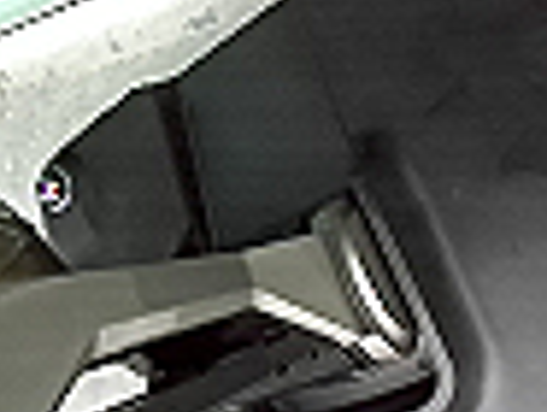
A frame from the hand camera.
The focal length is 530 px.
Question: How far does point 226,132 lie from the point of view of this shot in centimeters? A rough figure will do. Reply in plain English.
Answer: Depth: 56 cm.

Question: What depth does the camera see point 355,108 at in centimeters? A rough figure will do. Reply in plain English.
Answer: Looks like 46 cm.

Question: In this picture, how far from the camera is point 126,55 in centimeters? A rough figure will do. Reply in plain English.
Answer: I'd estimate 98 cm.

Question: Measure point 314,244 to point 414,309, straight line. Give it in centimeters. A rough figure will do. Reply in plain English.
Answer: 10 cm

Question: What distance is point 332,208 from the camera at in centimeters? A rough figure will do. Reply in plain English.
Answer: I'd say 41 cm.

